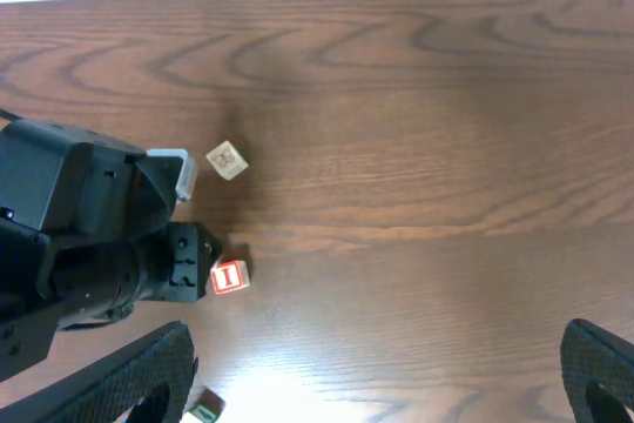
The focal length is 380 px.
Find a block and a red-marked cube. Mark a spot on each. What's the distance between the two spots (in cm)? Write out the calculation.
Block: pixel (226, 159), depth ≈ 43.3 cm
Red-marked cube: pixel (230, 277), depth ≈ 41.5 cm
Gap in the image plane ≈ 13.2 cm
Depth gap = 43.3 − 41.5 = 1.8 cm
Distance = √(gap in the image plane² + depth gap²) = √(13.2² + 1.8²) = 13.3 cm
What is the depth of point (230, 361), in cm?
43.2
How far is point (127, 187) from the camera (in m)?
0.24
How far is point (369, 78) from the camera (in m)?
0.48
